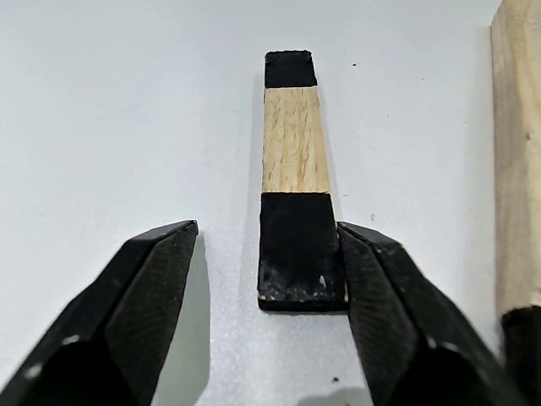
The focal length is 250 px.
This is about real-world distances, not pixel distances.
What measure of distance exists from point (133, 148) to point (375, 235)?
0.115 metres

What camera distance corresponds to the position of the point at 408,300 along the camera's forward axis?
56mm

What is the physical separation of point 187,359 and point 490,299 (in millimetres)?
100

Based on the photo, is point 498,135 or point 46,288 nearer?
point 46,288

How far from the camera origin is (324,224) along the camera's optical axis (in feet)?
0.290

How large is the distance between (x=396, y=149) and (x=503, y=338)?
0.081 meters

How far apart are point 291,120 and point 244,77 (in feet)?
0.196

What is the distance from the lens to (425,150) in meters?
0.118

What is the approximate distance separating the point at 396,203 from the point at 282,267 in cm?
5.8

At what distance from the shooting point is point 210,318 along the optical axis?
0.279 ft

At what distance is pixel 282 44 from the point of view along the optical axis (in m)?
0.166

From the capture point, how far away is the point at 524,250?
81 millimetres

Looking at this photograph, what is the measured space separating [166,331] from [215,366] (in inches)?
0.73

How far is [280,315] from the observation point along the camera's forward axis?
0.282ft

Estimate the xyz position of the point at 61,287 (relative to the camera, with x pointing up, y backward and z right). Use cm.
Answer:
(-2.5, -9.1, -7.5)

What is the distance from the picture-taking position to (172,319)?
8.1 cm

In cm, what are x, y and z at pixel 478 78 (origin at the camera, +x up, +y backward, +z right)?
(7.7, -14.1, 11.5)

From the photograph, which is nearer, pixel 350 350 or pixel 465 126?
pixel 350 350

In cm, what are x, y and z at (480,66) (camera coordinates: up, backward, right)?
(8.6, -14.6, 12.1)

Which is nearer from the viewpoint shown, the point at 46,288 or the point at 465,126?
the point at 46,288

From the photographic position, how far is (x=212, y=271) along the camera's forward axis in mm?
93
